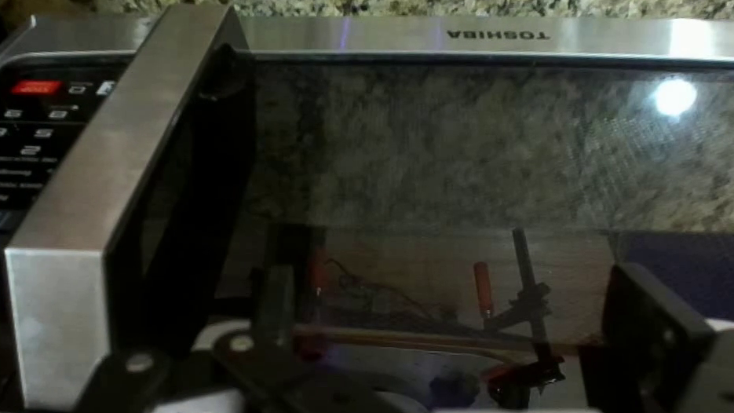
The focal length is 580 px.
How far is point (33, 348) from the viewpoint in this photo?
138mm

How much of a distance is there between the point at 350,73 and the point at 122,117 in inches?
4.90

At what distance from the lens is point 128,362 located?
0.335 feet

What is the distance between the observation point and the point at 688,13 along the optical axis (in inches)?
13.20

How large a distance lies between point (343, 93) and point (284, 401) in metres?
0.194

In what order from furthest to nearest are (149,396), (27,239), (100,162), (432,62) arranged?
(432,62)
(100,162)
(27,239)
(149,396)

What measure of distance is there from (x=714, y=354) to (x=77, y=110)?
24.6cm

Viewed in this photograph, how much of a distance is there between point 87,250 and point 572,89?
0.216m

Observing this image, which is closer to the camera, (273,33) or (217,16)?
(217,16)

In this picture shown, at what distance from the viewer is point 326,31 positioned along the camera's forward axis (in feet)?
0.960

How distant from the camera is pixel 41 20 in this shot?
0.305 meters

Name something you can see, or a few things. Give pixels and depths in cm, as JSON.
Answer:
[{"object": "door handle", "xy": [96, 143], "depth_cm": 16.5}]

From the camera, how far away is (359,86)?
0.268m

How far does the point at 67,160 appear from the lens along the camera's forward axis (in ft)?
0.520

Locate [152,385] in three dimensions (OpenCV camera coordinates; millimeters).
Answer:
(-37, 31, 98)

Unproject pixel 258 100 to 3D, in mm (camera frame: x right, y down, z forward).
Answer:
(-50, -49, 264)

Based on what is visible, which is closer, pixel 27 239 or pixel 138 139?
pixel 27 239

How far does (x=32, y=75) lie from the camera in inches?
10.59
